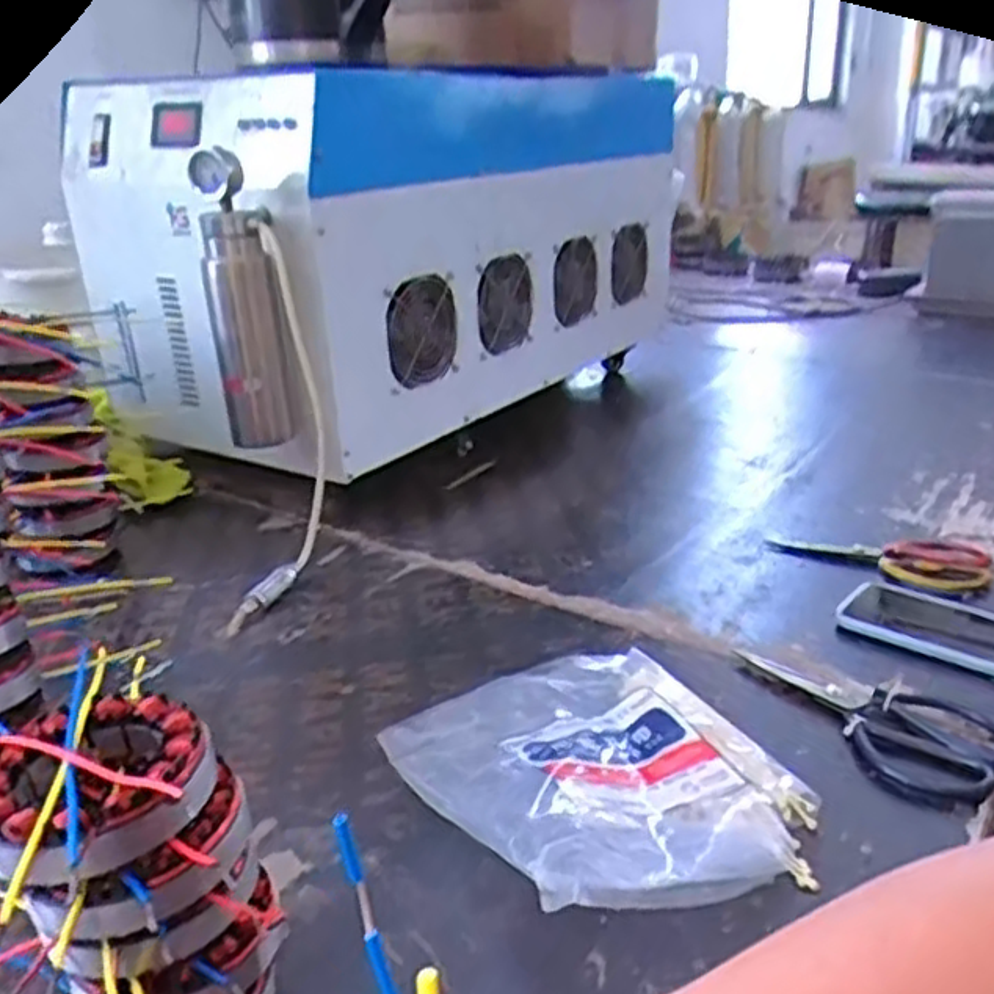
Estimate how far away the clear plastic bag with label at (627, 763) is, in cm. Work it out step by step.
Edge pixels: (378, 735), (817, 889)
Physical size: about 28.3 cm
Apparent size = sqrt((817 - 378)^2 + (889 - 735)^2) = 465 px
Focal length: about 940 px
Depth = focal length * physical size / apparent size = 940 * 28.3 / 465 = 57.2 cm
